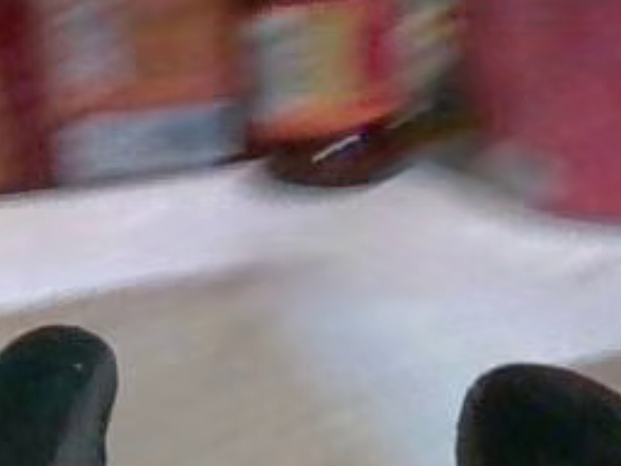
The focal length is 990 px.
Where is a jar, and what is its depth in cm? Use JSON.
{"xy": [318, 23], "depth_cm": 34.5}
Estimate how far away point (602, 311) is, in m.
0.254
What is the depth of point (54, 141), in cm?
40.1
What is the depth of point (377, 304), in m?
0.276
